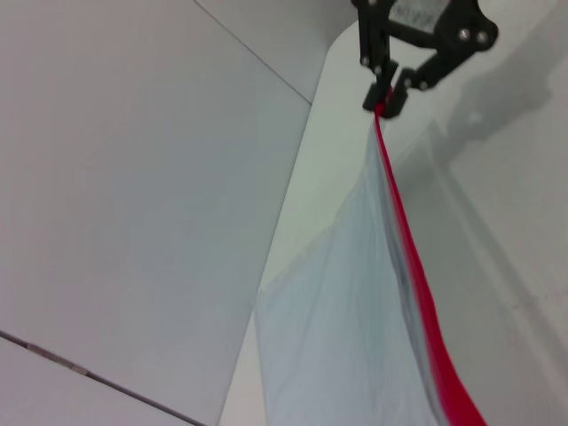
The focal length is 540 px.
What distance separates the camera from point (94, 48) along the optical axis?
48.1 centimetres

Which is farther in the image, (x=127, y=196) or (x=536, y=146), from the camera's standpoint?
(x=127, y=196)

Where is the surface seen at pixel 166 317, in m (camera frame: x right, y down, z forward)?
(-0.091, 0.084, 0.444)

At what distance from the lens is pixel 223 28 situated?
60.7cm

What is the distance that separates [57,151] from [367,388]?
29.2 cm

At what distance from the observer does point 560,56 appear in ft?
1.245

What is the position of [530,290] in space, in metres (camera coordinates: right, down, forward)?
(0.136, 0.041, 0.294)

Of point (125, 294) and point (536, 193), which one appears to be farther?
point (125, 294)

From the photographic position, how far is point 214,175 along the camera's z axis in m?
0.528

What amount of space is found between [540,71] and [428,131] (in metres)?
0.095

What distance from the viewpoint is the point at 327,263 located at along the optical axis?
17.93 inches

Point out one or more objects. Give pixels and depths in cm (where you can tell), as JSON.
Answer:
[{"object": "zipper", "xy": [413, 257]}, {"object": "bag", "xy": [346, 329], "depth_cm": 38.8}]

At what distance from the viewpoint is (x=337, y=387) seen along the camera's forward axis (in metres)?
0.363

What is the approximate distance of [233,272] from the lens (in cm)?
50.5

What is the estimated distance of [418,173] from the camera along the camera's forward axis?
42.9 centimetres

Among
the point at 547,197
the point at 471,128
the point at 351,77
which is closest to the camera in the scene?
the point at 547,197

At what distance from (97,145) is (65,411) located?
208 mm

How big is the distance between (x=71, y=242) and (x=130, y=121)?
12.9 cm
